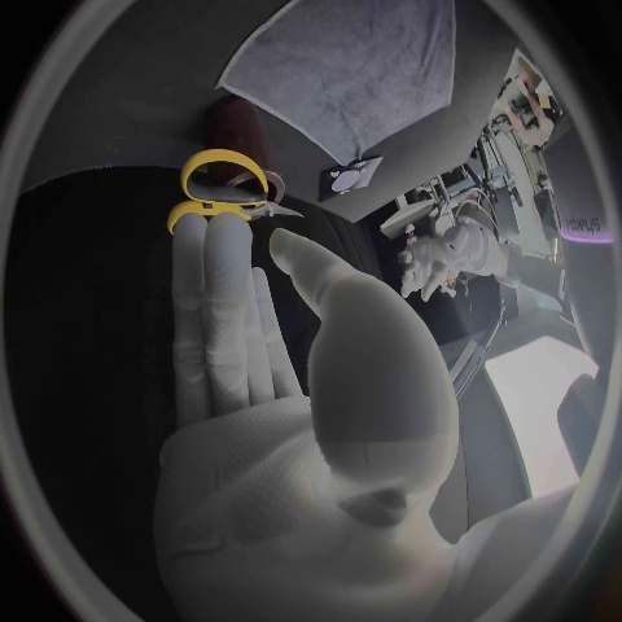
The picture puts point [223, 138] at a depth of 5.1 inches.
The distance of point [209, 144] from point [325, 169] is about 11.1 inches.
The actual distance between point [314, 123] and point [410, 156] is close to 13.6 inches.
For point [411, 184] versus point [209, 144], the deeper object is point [411, 184].
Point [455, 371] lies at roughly 21.7 inches from the camera.
